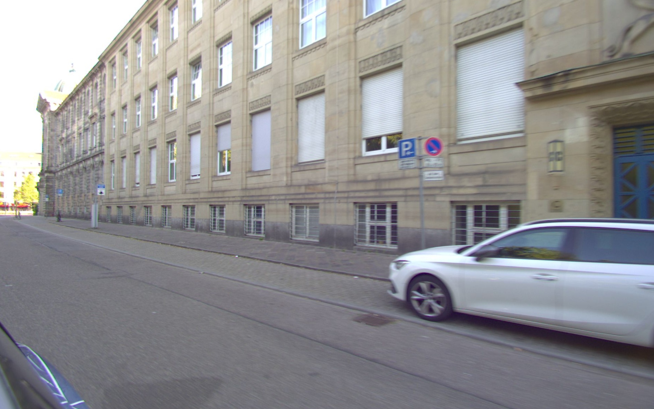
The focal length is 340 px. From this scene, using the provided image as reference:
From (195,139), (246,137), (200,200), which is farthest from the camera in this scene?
(195,139)

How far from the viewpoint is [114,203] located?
30.0 meters

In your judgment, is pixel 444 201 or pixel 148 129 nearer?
pixel 444 201

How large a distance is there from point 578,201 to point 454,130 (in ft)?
11.0

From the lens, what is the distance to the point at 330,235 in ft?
39.4

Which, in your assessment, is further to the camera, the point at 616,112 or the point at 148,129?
the point at 148,129

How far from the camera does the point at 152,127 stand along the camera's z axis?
967 inches

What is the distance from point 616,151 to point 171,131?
22.4 metres

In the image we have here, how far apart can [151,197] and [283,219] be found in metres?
14.9

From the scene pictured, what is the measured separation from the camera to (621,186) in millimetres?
7314

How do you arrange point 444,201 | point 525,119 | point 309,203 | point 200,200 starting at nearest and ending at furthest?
point 525,119, point 444,201, point 309,203, point 200,200

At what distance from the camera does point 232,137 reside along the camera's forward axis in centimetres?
1674

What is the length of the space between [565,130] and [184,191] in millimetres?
19082

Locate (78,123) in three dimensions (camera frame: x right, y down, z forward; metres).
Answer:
(-30.84, -9.74, 42.31)

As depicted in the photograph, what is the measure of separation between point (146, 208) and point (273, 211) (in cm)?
1543

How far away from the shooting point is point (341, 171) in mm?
11865

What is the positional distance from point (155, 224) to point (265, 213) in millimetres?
11853

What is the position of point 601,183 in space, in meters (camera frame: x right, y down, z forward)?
(5.57, -0.42, 7.07)

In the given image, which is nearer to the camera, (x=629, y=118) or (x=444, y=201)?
(x=629, y=118)

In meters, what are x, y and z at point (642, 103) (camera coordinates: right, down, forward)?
(5.99, -1.86, 6.62)

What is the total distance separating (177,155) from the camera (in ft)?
69.5

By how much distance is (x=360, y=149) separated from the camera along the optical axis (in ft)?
38.1

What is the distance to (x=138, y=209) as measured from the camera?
83.9 ft
